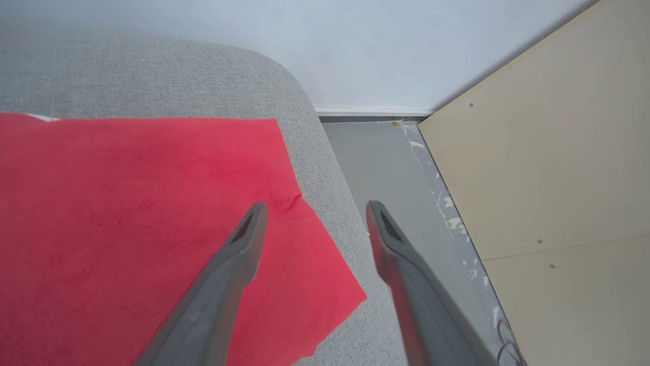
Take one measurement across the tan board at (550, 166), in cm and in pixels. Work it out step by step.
Real size ≈ 53.9 cm
Opposite edges: (532, 48), (563, 247)
Size in the image = √((563 - 532)² + (247 - 48)²) = 201 px
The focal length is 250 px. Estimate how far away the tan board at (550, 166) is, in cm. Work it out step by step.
Depth = focal length · real size / size in the image = 250 · 53.9 / 201 = 67.0 cm
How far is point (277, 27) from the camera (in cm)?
37.8
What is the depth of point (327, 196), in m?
0.252
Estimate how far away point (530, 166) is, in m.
0.700
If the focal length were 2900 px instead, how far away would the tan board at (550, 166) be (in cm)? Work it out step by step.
Depth = focal length · real size / size in the image = 2900 · 53.9 / 201 = 777.7 cm
